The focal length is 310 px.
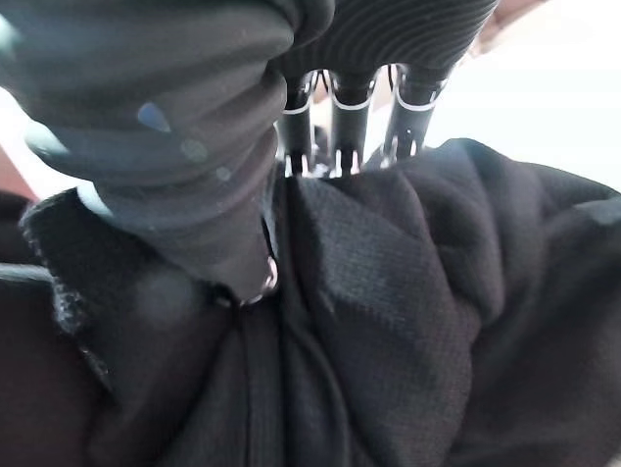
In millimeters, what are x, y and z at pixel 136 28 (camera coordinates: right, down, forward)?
(-21, -24, 37)

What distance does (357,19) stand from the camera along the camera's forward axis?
0.223 feet

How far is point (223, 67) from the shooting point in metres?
0.045

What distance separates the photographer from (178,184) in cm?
5.5

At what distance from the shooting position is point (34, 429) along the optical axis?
58mm

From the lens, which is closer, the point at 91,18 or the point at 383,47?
the point at 91,18

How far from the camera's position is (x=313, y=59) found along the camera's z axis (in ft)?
0.258

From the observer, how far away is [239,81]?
0.157 ft

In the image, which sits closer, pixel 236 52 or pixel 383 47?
pixel 236 52

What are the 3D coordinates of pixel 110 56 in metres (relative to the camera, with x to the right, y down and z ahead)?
(-0.025, -0.022, 0.038)

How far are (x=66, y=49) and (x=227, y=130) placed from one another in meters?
0.022

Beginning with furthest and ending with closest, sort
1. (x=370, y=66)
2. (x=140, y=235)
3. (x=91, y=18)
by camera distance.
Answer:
(x=370, y=66)
(x=140, y=235)
(x=91, y=18)

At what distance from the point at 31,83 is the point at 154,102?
0.050ft

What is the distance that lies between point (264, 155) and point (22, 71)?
0.036 meters

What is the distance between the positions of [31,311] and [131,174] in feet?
0.146

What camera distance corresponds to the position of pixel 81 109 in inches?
1.70

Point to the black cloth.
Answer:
[389,323]

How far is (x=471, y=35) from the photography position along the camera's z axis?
81 mm
